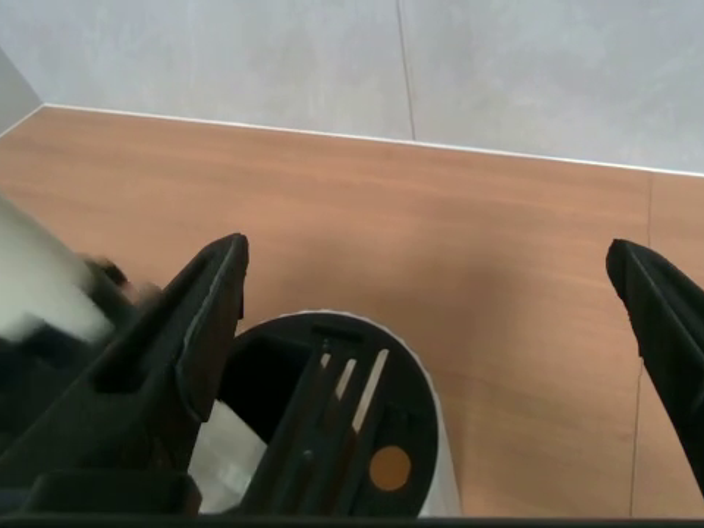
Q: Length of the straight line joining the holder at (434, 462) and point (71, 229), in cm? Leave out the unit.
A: 68.0
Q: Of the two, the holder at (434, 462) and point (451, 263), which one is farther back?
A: point (451, 263)
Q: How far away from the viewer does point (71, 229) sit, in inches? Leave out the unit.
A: 28.3
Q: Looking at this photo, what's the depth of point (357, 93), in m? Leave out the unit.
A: 0.680
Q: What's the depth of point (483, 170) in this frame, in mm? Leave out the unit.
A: 631
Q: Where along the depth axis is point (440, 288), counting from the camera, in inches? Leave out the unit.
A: 20.3
